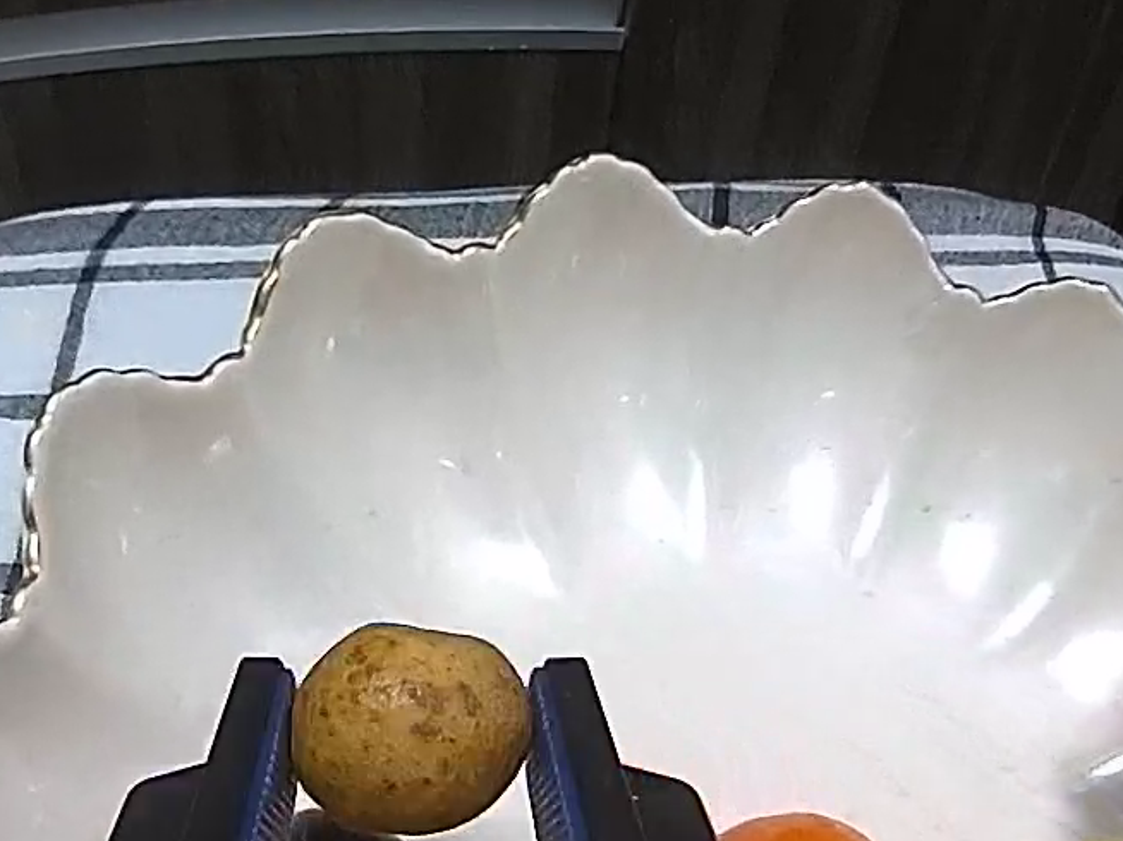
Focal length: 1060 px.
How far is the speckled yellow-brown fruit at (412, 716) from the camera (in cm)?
11.7
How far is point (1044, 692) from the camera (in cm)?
20.4
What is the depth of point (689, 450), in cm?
23.4
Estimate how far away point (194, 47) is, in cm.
54.4
